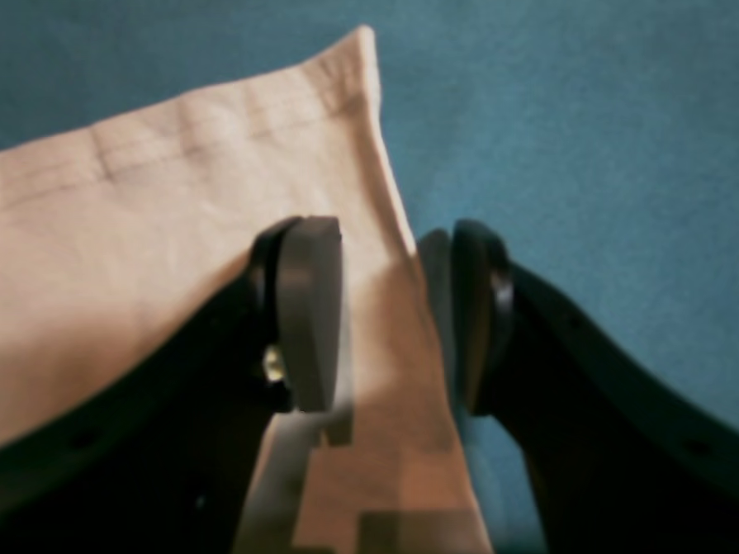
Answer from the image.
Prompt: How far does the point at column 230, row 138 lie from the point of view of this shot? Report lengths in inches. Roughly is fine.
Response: 5

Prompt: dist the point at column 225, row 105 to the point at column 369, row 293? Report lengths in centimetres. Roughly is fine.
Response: 6

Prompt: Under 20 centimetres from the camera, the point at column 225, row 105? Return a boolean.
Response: True

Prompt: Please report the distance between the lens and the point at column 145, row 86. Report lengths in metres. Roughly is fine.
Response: 0.12

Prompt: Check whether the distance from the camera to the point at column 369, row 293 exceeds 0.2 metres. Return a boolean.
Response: False

